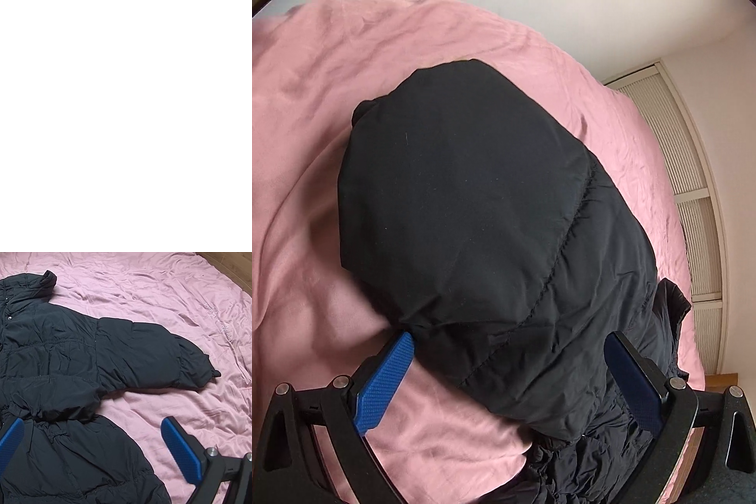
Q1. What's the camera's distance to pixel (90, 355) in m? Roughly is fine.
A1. 0.35 metres

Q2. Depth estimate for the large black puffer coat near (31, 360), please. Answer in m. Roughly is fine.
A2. 0.31 metres

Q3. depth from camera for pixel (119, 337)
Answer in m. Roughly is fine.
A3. 0.40 metres

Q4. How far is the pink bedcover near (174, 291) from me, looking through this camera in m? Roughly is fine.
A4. 0.65 metres

